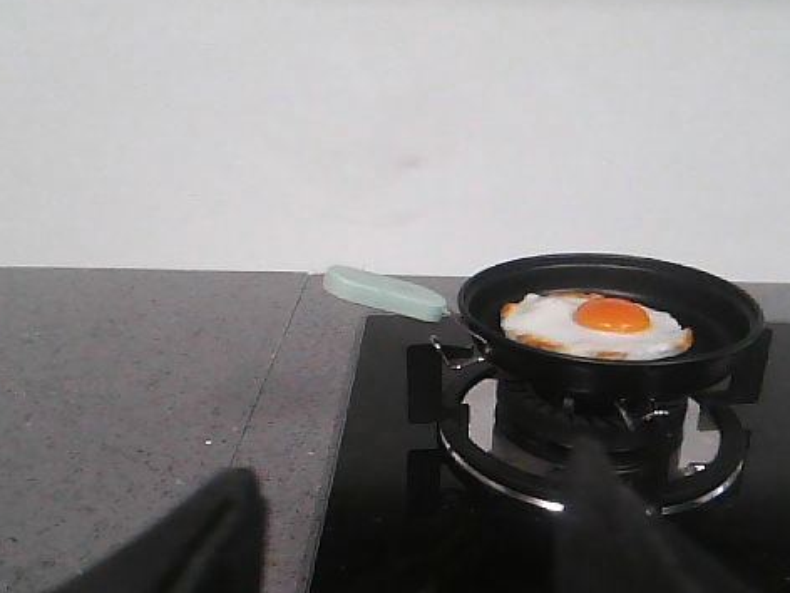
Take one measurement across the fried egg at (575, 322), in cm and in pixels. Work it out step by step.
Physical size ~ 10.8 cm
Opposite edges: (501, 312), (691, 338)
Size in the image = sqrt((691 - 501)**2 + (338 - 312)**2) = 192 px
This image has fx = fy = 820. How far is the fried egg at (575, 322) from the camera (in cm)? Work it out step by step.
Distance = focal length * physical size / size in the image = 820 * 10.8 / 192 = 46.1 cm
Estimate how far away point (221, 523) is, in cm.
10.0
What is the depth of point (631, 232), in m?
0.726
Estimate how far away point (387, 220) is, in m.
0.724
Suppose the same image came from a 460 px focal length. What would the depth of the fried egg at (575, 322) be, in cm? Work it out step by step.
Distance = focal length * physical size / size in the image = 460 * 10.8 / 192 = 25.9 cm
